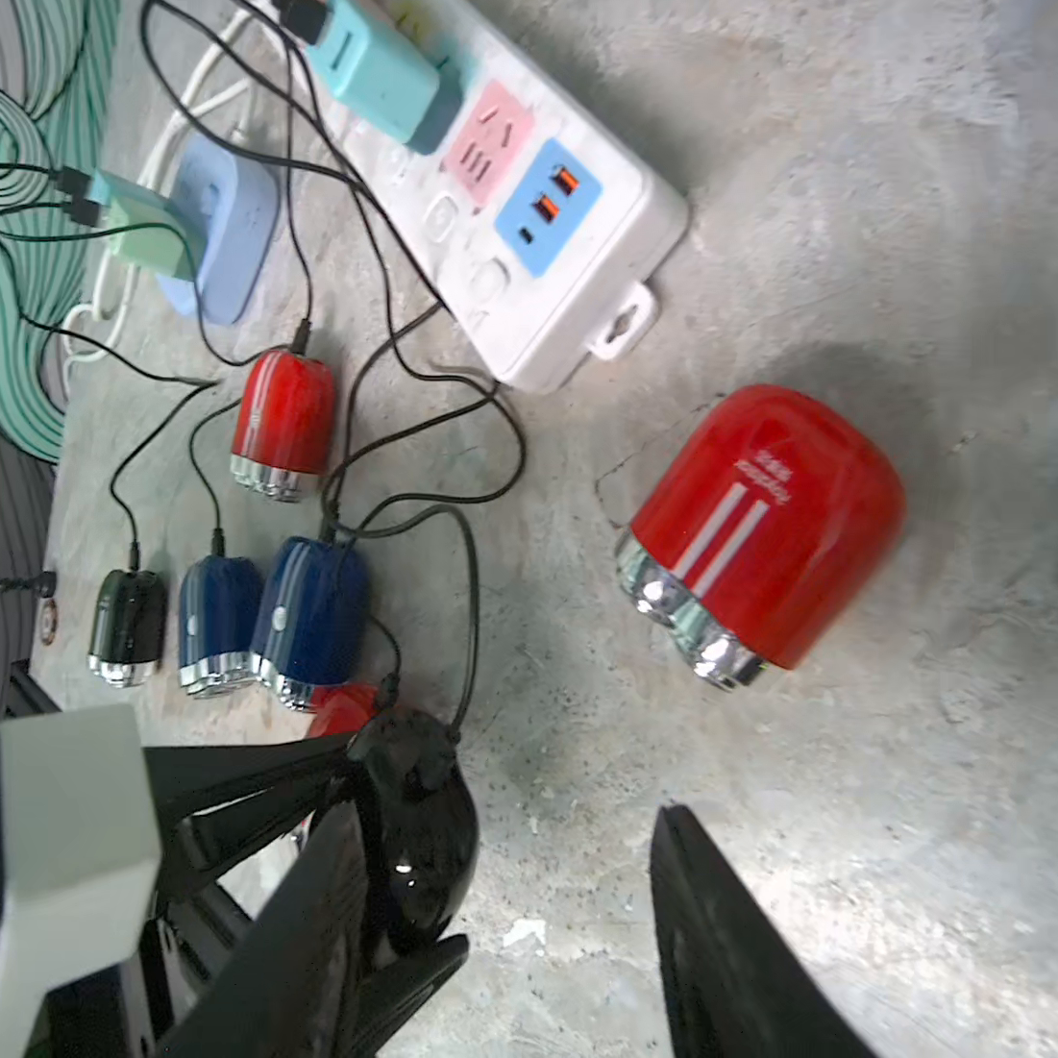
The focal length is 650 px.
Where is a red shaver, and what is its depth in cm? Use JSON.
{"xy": [770, 523], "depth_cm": 15.9}
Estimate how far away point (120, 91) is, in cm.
63.1
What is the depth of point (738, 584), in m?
0.16
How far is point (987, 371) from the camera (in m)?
0.16
